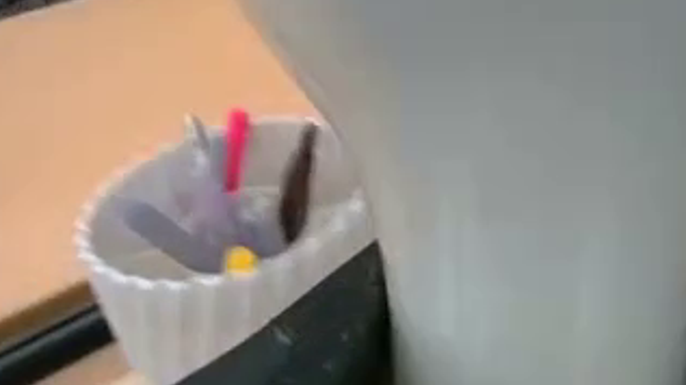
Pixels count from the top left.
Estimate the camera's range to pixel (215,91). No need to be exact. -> around 707 mm
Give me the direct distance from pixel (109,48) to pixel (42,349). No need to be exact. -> around 561 mm
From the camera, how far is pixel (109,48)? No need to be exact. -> around 886 mm
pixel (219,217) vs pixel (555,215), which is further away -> pixel (219,217)
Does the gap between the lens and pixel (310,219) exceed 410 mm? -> no
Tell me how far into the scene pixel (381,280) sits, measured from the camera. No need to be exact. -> around 86 mm
